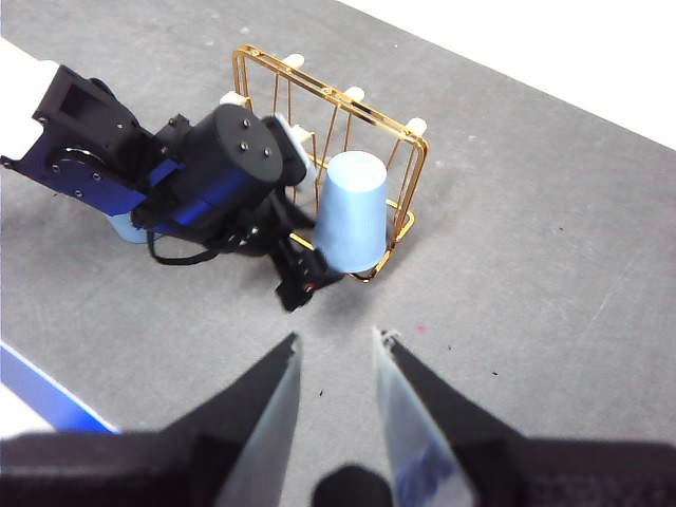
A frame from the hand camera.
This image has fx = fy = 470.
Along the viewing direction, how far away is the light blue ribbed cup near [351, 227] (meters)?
0.457 m
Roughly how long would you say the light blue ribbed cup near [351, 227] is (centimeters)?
12.7 cm
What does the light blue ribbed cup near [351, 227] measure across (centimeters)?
6.5 cm
